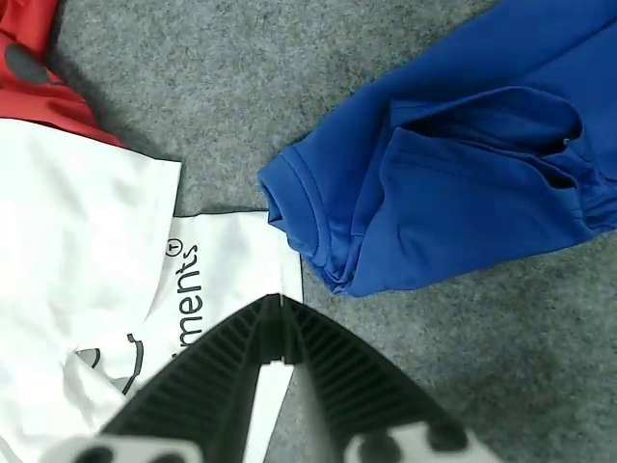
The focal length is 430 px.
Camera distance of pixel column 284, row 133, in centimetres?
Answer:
26.3
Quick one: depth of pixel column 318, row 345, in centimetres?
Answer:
10.7
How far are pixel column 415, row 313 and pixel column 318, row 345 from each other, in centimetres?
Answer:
16.1
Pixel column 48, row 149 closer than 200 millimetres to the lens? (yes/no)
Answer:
no
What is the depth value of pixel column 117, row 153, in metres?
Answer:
0.252
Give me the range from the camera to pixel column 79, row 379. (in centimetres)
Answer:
23.7
